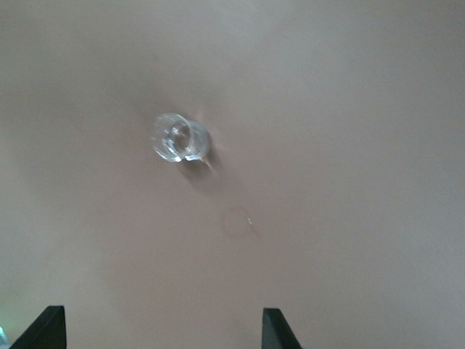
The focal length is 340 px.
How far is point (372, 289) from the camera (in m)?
0.344
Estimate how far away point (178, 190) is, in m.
0.422
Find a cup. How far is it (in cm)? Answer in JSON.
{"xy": [180, 137], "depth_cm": 41.0}
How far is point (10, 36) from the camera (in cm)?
51.3
